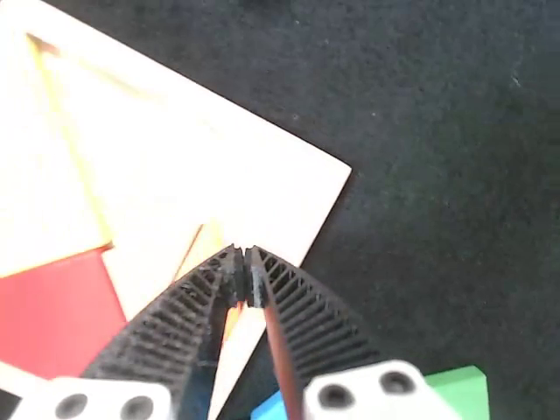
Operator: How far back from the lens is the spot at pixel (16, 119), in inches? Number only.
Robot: 5.0
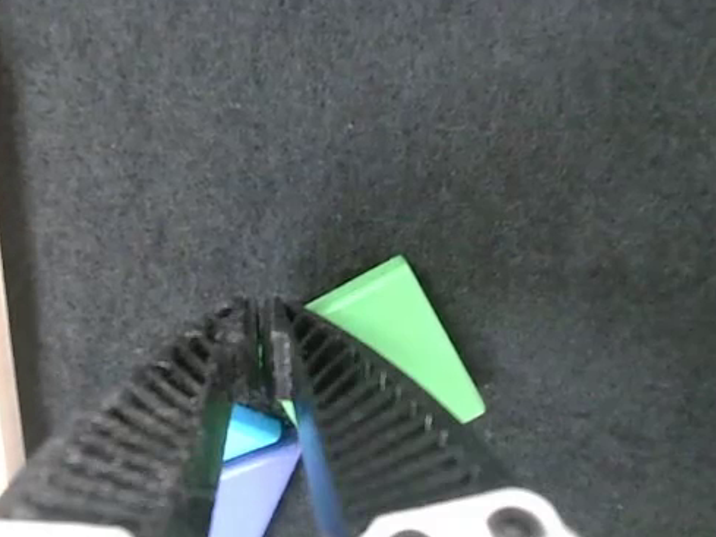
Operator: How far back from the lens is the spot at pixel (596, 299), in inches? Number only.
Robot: 5.4
